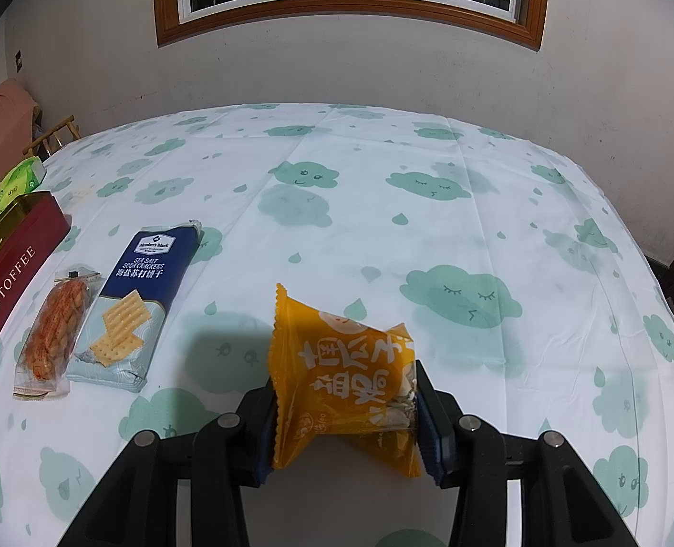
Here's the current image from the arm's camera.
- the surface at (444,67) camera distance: 31 inches
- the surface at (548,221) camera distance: 8 inches
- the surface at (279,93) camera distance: 39 inches
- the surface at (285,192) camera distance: 9 inches
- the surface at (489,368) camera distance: 5 inches
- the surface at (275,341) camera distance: 4 inches
